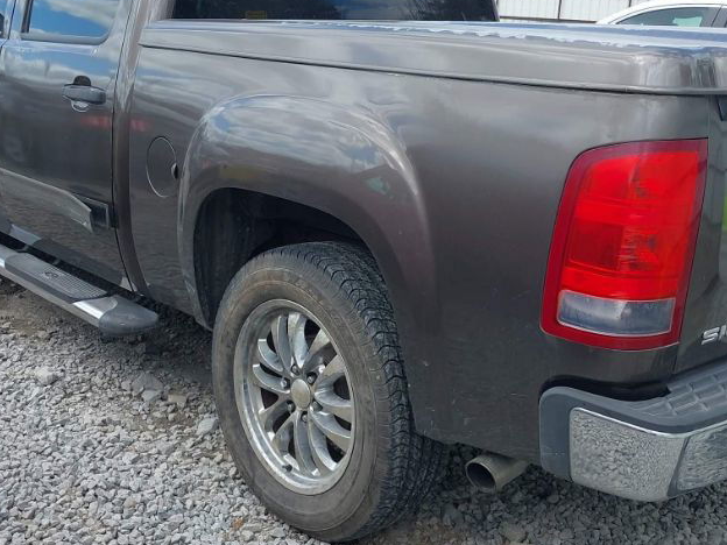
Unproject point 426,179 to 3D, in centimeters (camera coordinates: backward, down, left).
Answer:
(-230, -23, -16)

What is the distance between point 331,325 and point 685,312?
0.97 meters

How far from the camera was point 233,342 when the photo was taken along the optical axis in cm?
303

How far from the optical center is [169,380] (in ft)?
13.3

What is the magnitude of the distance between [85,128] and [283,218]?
0.92 metres

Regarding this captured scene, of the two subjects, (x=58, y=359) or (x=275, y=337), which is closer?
(x=275, y=337)

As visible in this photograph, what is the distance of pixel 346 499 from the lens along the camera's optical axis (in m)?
2.72

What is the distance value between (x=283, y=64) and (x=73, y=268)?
2.55 metres

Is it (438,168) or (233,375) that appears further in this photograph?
(233,375)

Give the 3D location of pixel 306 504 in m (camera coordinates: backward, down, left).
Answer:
(-2.86, 0.70, 0.17)

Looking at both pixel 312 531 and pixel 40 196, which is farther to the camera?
pixel 40 196

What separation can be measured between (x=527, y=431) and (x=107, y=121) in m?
1.91

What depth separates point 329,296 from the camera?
2.62 metres

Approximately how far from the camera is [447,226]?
7.44 ft

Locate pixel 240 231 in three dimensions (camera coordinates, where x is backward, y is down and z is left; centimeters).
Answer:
(-314, -14, 41)

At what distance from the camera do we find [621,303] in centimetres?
205

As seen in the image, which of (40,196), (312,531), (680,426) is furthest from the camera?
(40,196)

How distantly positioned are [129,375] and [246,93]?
1.74 metres

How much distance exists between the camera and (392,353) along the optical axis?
2.54 meters

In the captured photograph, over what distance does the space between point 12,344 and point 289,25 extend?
2.34 metres

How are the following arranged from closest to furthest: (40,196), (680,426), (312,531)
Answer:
(680,426) → (312,531) → (40,196)

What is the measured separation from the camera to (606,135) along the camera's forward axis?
2001 millimetres

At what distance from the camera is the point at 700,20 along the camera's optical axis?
693cm
